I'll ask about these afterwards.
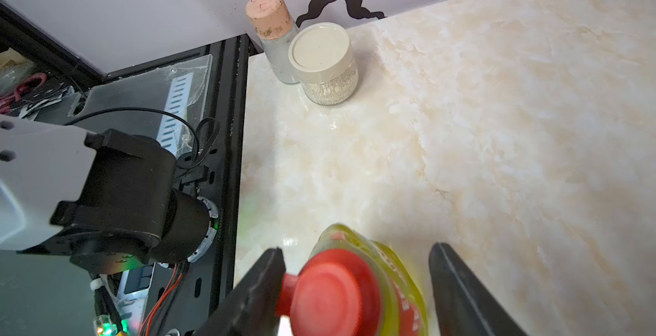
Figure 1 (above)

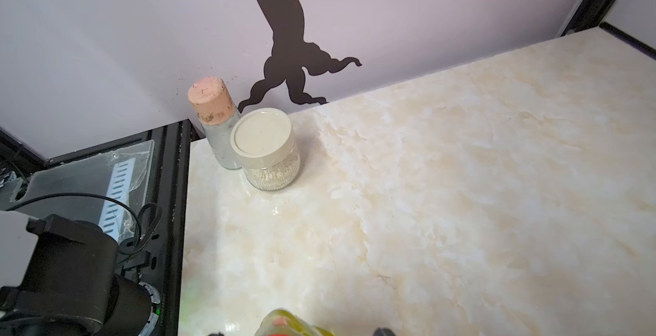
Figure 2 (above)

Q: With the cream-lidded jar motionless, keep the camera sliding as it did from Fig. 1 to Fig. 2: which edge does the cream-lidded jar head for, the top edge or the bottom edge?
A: the bottom edge
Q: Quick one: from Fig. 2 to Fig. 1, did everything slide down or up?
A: up
